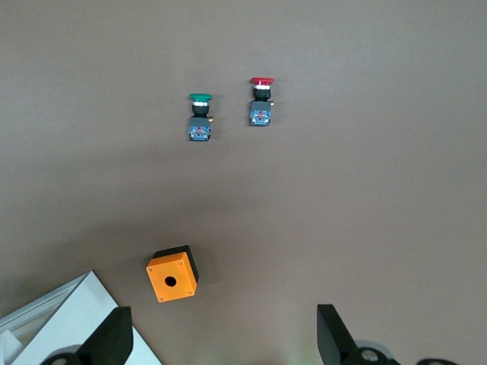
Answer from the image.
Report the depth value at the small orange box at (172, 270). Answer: 578 mm.
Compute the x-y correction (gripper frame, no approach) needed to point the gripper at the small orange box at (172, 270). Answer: 120 mm to the left / 124 mm down.
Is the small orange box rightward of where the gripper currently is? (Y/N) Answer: N.
